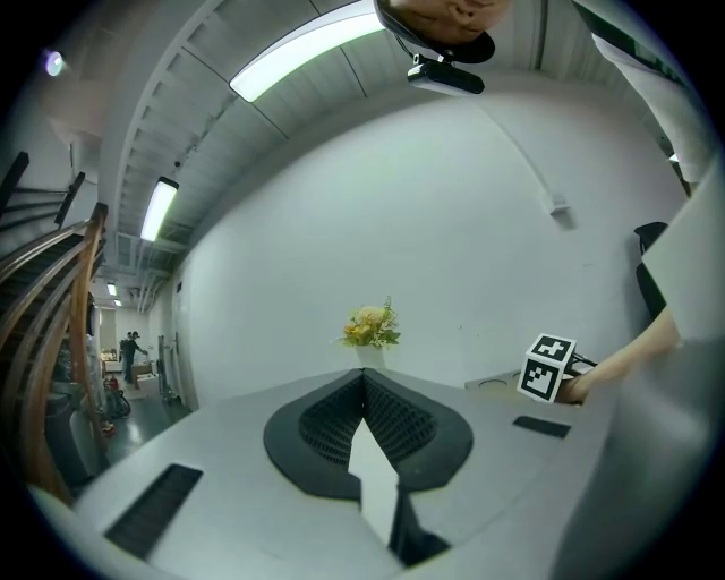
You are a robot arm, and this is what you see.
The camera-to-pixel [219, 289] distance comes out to 1.221 m.
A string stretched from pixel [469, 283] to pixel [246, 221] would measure 1.513 m.
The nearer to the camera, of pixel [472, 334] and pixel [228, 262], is pixel [472, 334].
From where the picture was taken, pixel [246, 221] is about 1.150 m away.
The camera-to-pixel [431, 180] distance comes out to 0.623 m.
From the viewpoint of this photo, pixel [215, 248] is 1.357 m away.
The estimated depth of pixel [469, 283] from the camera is 0.535 m.
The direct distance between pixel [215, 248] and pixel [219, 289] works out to 0.470 m.
